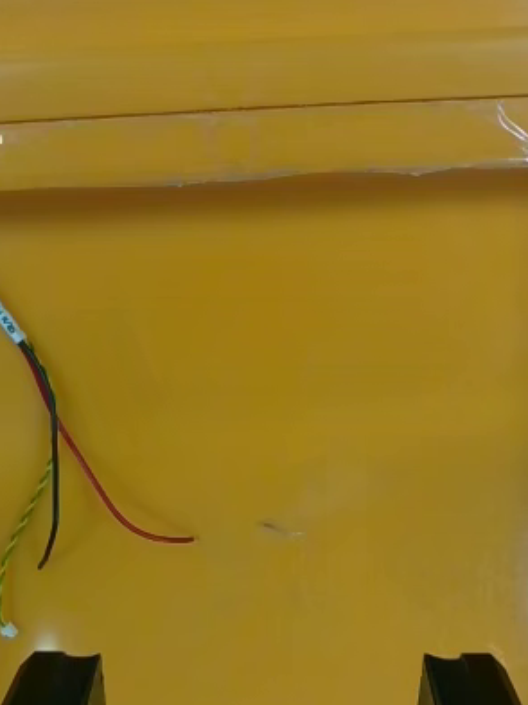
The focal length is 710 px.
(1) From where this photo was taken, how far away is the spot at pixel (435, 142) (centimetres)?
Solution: The spot at pixel (435, 142) sits about 16.7 centimetres away.
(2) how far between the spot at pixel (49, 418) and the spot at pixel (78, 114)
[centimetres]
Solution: About 12.1 centimetres.
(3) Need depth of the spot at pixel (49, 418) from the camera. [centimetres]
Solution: Estimated at 25.0 centimetres.
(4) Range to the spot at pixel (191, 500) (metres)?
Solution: Maybe 0.260 metres.
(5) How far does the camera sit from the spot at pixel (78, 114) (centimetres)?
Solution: I'd say 16.3 centimetres.
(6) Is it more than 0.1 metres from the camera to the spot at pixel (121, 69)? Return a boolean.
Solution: true
